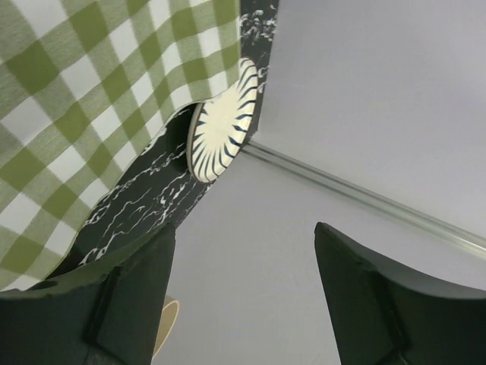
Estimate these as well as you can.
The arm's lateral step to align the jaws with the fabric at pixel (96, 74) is 11.2 cm to the left.
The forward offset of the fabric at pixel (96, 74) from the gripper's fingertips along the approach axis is 13.0 cm.
